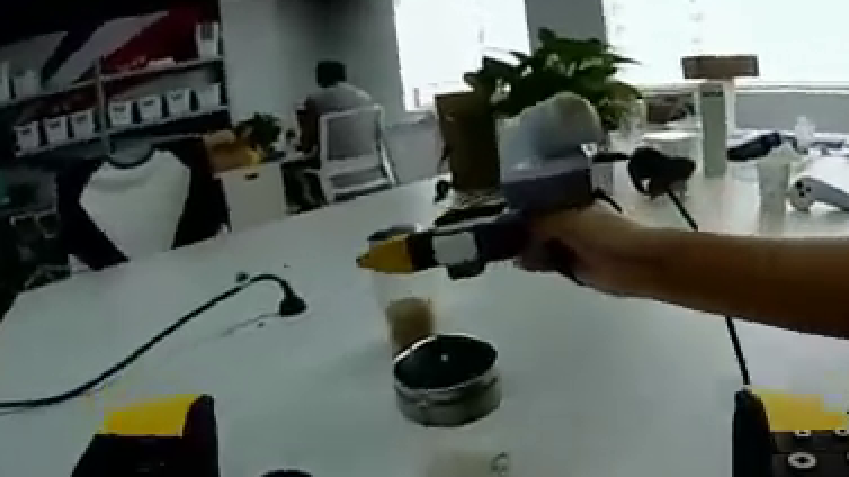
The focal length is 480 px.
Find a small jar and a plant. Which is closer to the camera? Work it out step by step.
Small jar: at (447, 376), depth ≈ 20.9 cm
Plant: at (582, 66), depth ≈ 99.8 cm
Depths: 20.9 < 99.8
Answer: small jar
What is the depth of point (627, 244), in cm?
30.5
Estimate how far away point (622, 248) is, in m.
0.306
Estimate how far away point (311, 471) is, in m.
0.291
